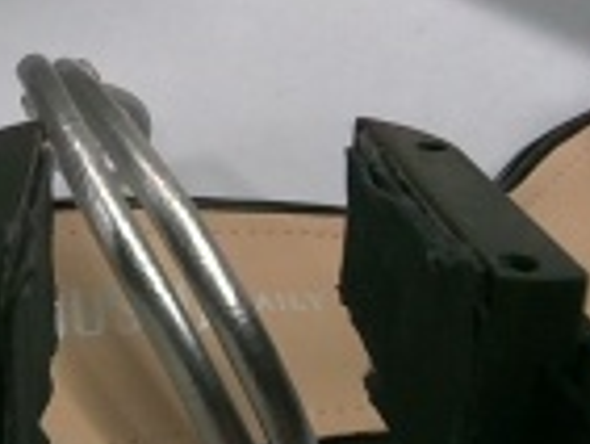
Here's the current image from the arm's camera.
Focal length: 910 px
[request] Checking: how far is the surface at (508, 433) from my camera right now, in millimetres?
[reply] 81 millimetres from the camera.
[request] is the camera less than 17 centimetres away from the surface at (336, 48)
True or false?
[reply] false
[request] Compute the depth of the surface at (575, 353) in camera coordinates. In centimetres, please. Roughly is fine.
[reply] I'd say 8 centimetres.
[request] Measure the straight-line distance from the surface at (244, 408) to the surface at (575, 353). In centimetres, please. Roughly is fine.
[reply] It comes to 5 centimetres.
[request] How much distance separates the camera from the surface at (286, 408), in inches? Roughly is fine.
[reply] It's roughly 4 inches from the lens.
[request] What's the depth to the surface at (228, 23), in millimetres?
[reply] About 254 millimetres.
